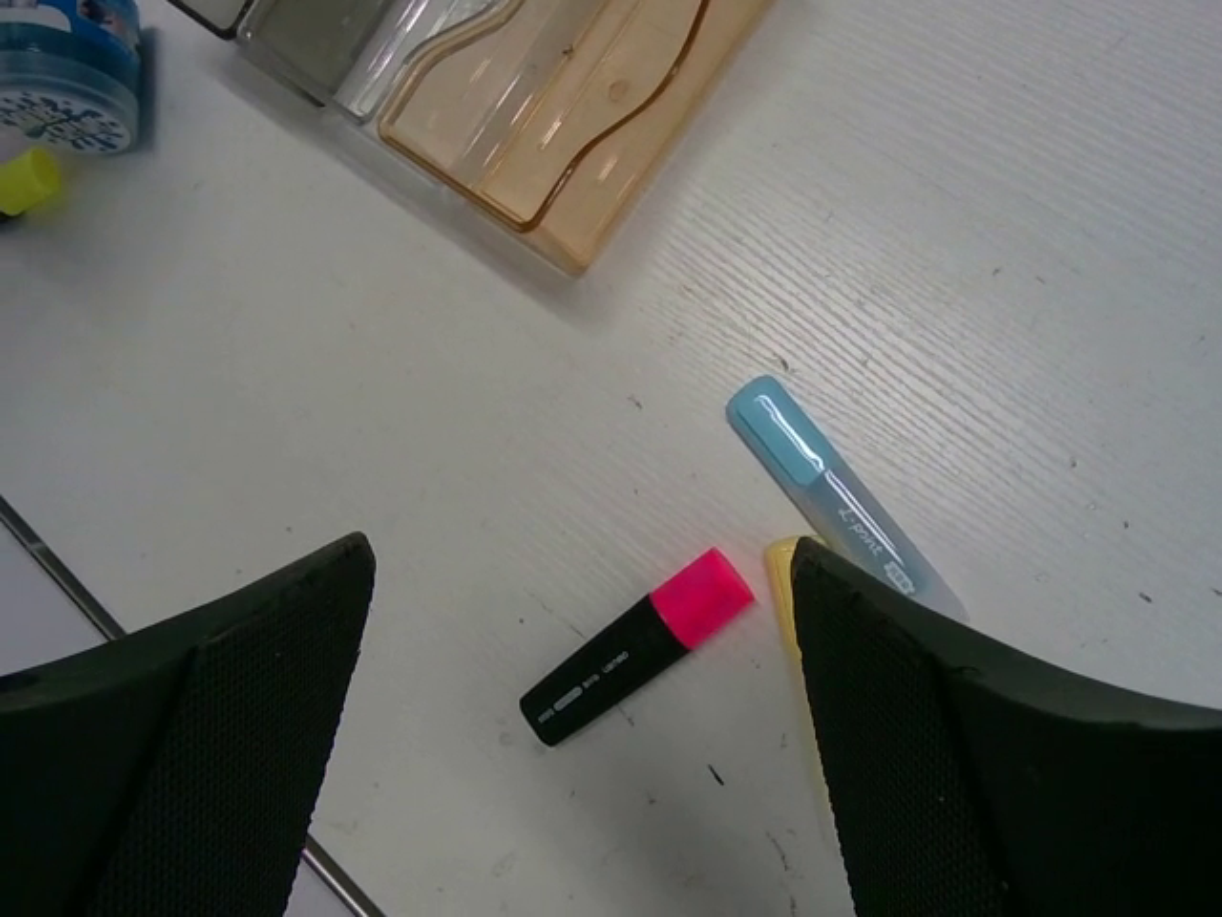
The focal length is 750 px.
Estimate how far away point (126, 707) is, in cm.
7.4
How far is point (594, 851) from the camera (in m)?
0.303
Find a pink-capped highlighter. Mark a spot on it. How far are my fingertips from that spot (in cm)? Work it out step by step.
Where the fingertips would meet: pixel (579, 553), depth ≈ 14.9 cm
Pink-capped highlighter: pixel (707, 593), depth ≈ 28.4 cm
Forward = object depth − fingertip depth = 28.4 − 14.9 = 13.5 cm
Right of the fingertips ≈ 4.3 cm
Down from the fingertips ≈ 3.0 cm
Total distance = √(forward² + right² + down²) = √(13.5² + 4.3² + 3.0²) = 14.5 cm
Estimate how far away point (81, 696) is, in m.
0.072
